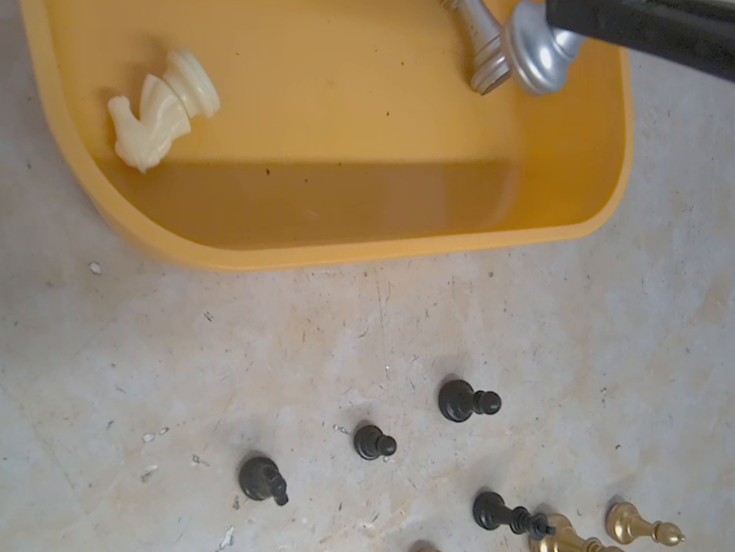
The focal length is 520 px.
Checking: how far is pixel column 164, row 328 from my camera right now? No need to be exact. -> The distance between the lens and pixel column 164, row 328 is 20 centimeters.
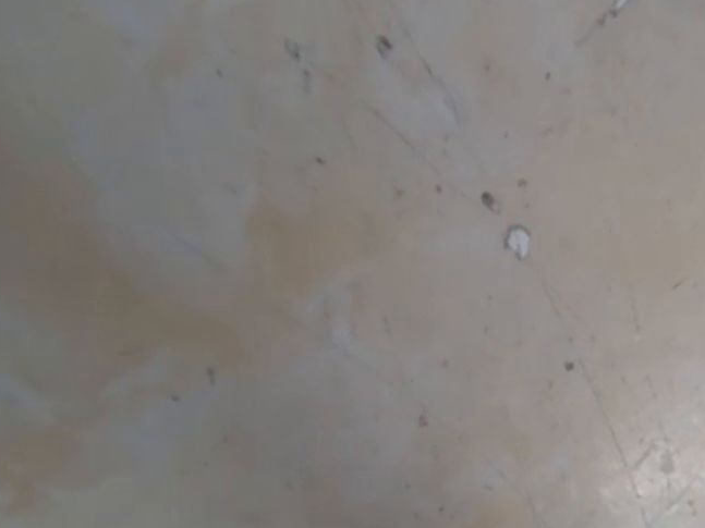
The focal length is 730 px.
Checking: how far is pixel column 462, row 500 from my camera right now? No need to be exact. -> The distance between the lens and pixel column 462, row 500 is 12 centimeters.
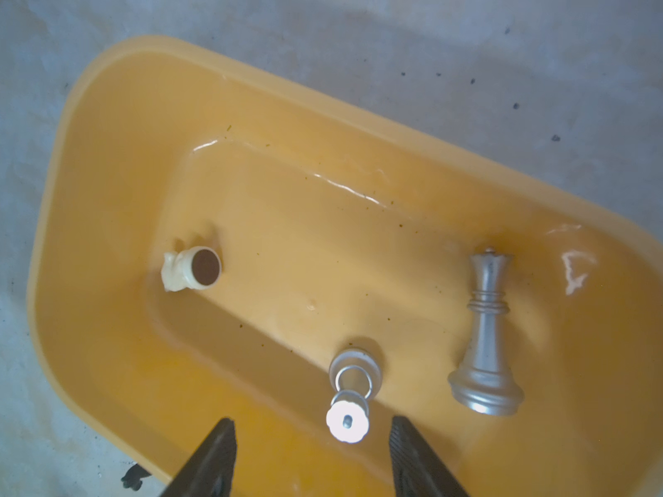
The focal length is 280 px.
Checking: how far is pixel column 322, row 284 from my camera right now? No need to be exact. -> The distance between the lens and pixel column 322, row 284 is 16 centimeters.
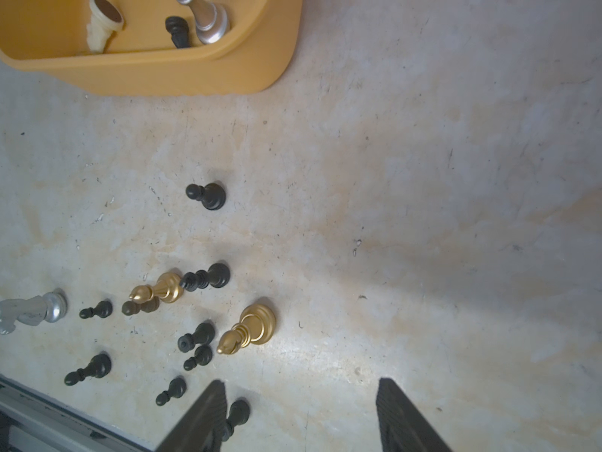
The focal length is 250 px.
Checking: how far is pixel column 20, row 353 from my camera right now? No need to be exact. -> The distance between the lens and pixel column 20, row 353 is 28 centimeters.
